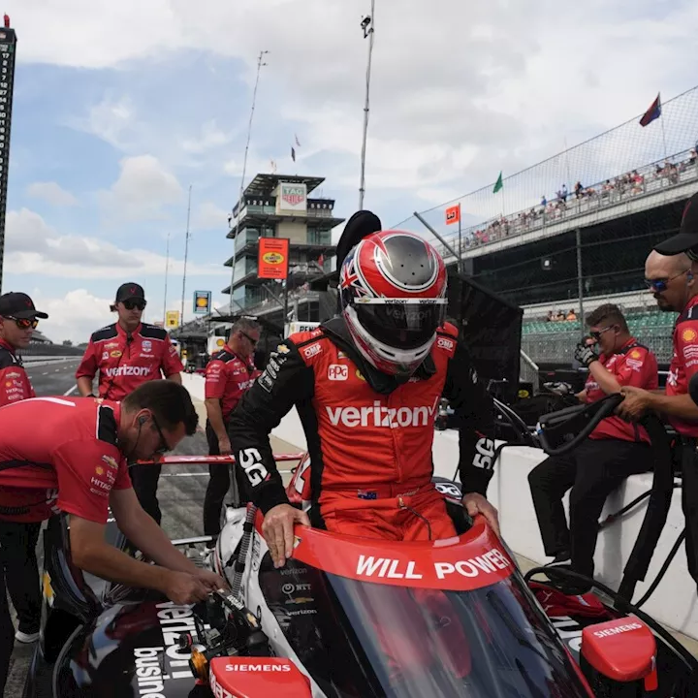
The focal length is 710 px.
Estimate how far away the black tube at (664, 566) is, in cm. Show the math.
Endpoints: (685, 532), (636, 608)
Physical size ~ 40.7 cm
Apparent size = sqrt((685 - 636)**2 + (608 - 532)**2) = 90 px
Depth = focal length * physical size / apparent size = 710 * 40.7 / 90 = 321.1 cm
